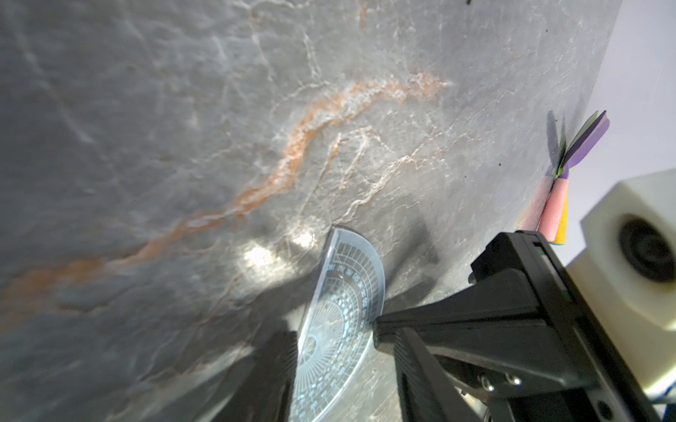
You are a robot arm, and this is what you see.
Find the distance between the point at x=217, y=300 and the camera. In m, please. That's 0.074 metres.
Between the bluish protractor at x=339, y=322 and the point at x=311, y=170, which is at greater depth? It's the bluish protractor at x=339, y=322.
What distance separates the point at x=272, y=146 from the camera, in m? It's roughly 0.072 metres from the lens.
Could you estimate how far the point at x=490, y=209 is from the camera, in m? It's roughly 0.220 metres from the lens.
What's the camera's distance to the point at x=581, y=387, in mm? Maybe 95 millimetres.
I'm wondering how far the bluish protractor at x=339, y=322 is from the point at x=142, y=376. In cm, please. Roughly 7.5 centimetres in a straight line.
